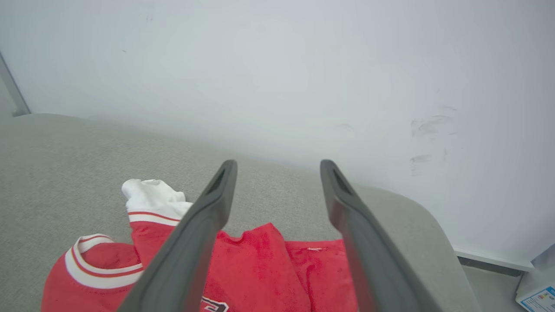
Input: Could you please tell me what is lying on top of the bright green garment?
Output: The garment is actually red with white parts rather than bright green, and nothing can be clearly seen lying on top of it.
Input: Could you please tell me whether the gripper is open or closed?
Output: The gripper is open, with a clear gap between its two fingers.
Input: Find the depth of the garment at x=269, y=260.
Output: Roughly 25.8 cm.
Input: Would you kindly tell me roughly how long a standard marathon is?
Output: About 42 kilometres.
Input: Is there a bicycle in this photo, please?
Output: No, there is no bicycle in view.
